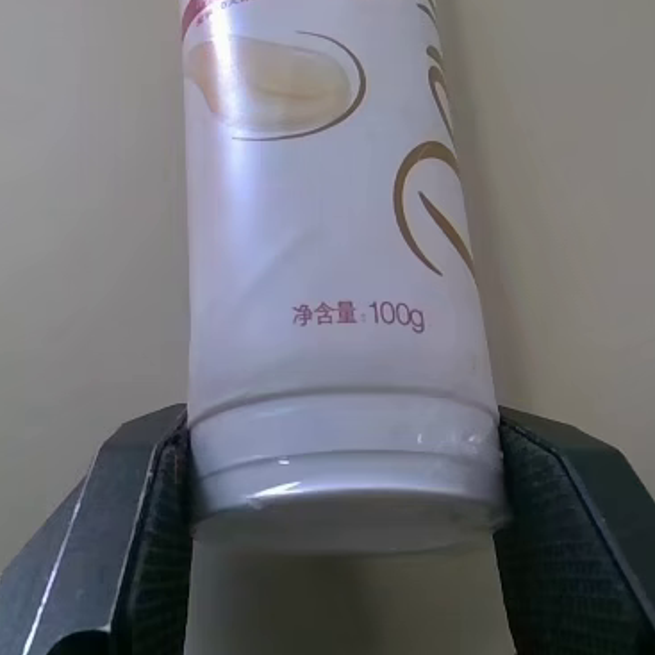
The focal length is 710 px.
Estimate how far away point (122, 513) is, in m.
0.069
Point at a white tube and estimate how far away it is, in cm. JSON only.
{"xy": [343, 407], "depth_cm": 7.8}
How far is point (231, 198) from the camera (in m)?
0.095
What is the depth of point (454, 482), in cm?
7.8
